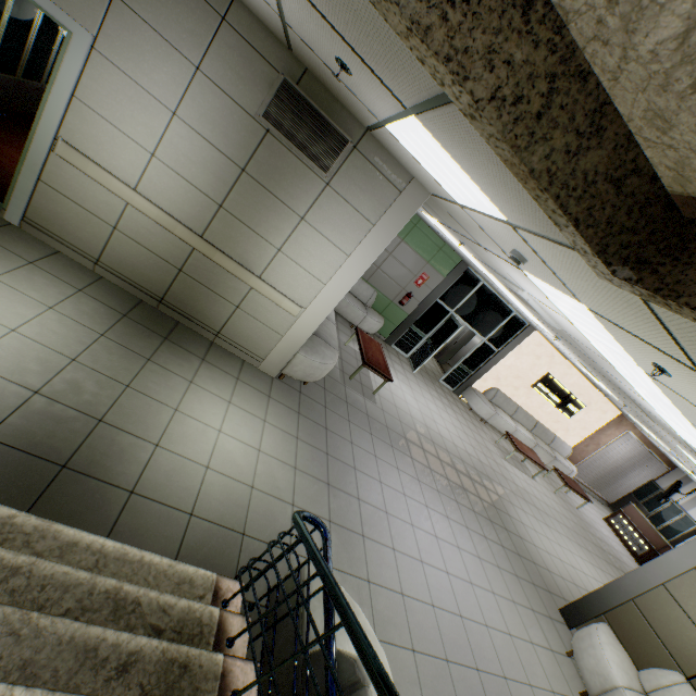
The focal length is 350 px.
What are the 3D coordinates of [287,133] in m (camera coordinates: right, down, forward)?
(-0.65, -2.31, 3.74)

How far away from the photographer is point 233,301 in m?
4.64

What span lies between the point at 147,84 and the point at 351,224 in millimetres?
2464

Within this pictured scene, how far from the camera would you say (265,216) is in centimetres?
416

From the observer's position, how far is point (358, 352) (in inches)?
337

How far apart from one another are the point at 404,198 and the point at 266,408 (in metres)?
3.15

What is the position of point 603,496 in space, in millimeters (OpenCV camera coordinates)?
(11559, 6728, 15773)

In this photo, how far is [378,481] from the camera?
202 inches

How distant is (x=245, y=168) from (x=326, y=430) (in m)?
3.58

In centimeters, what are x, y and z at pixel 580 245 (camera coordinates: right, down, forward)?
(95, -42, 143)

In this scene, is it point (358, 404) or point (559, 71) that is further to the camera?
point (358, 404)

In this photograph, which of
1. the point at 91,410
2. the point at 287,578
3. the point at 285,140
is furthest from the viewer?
the point at 285,140

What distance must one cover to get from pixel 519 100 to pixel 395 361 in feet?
30.0

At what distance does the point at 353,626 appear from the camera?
1.44 m

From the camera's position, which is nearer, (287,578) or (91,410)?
(287,578)

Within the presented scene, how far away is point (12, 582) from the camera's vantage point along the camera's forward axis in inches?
67.5

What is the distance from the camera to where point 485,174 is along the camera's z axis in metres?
1.93

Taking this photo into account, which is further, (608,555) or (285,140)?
(608,555)

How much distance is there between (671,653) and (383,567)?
4418mm

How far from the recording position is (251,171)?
391cm

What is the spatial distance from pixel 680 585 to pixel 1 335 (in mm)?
8730

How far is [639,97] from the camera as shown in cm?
103

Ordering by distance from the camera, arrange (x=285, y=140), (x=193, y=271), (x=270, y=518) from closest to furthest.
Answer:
(x=270, y=518) → (x=285, y=140) → (x=193, y=271)
